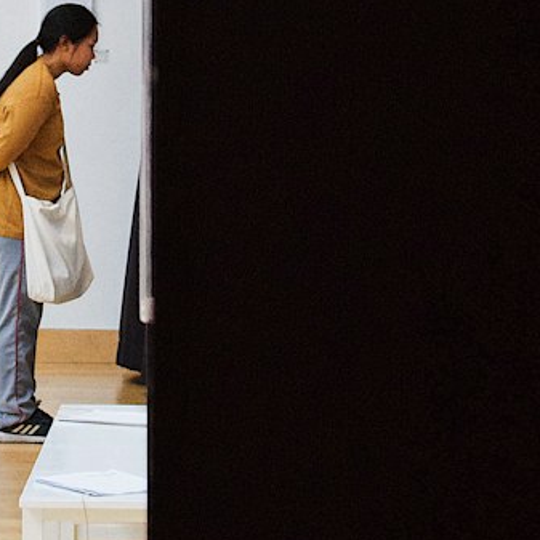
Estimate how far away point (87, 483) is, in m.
4.328
